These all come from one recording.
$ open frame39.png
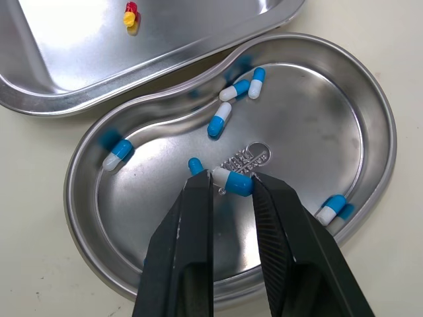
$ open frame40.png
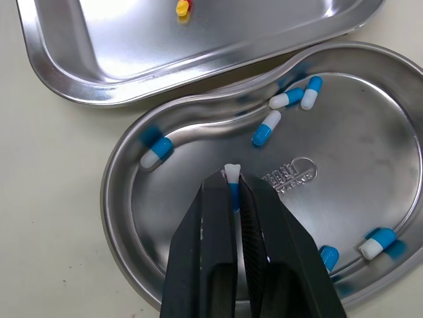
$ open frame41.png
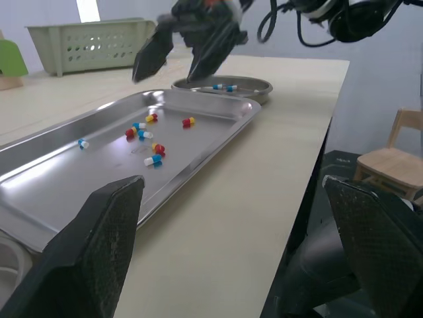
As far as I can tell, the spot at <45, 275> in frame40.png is 13 centimeters from the camera.
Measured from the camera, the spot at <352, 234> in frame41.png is 8 centimeters away.
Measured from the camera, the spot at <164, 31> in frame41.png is 27 centimeters away.
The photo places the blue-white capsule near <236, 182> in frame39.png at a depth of 11 centimeters.
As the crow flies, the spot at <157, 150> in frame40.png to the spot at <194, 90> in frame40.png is 4 centimeters.
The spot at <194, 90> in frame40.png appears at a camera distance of 14 centimeters.
